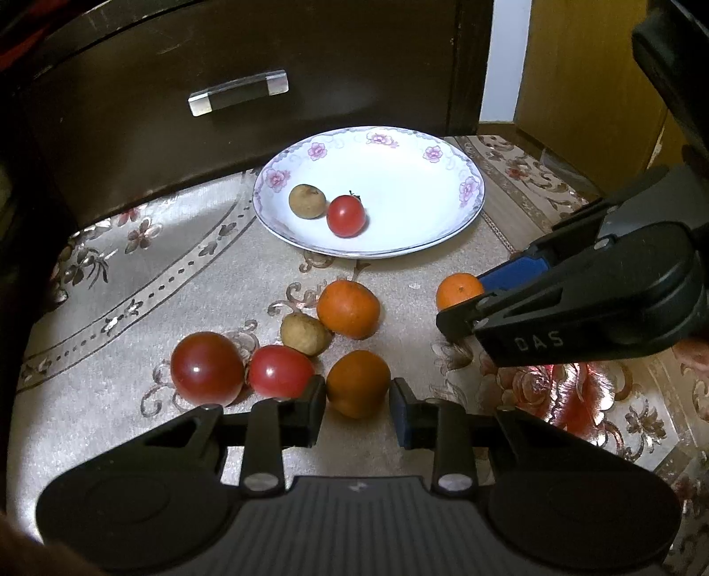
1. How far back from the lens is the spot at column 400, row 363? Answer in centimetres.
18.3
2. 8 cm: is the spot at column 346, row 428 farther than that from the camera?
yes
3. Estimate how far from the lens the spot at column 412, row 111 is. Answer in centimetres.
31.2
